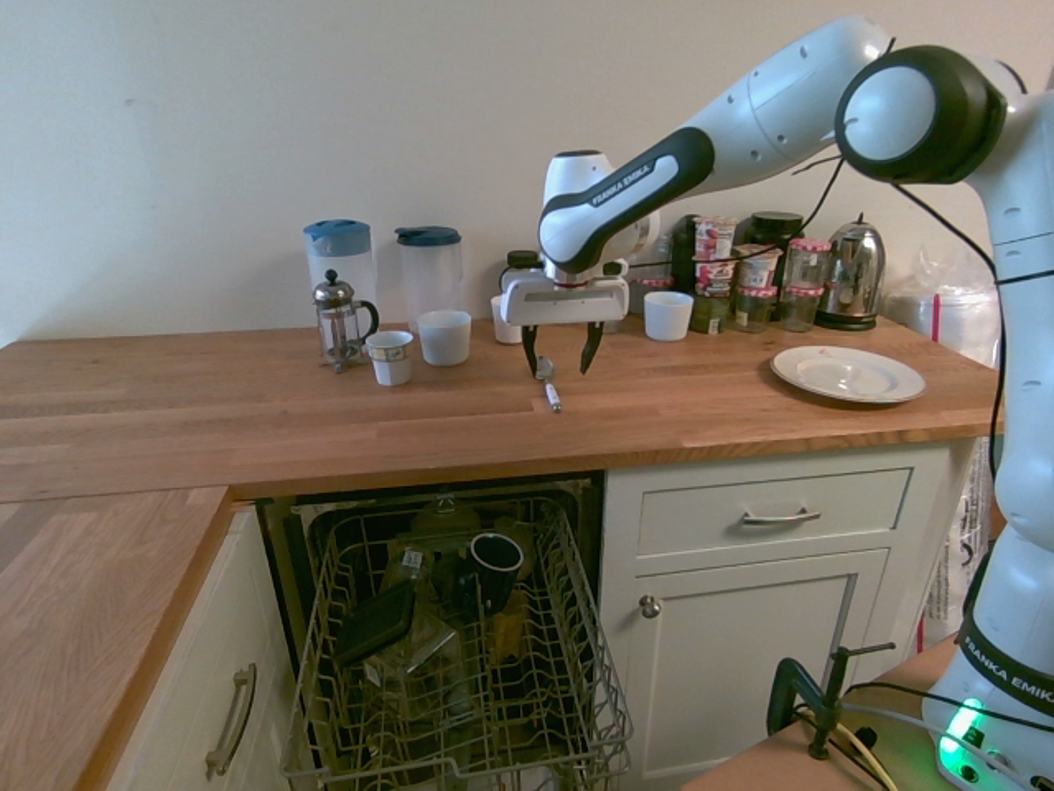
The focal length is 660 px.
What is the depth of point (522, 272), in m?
0.974
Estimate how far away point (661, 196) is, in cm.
71.5
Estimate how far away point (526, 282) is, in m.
0.968
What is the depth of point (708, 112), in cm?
68.3
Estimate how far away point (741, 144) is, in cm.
66.9
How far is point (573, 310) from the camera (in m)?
1.010
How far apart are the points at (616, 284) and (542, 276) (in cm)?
11.3
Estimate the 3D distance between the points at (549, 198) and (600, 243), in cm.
16.8
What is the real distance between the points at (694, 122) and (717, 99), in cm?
3.3
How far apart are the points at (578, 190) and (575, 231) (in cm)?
12.8
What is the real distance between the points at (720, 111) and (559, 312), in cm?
39.8
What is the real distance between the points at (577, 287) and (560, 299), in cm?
3.4
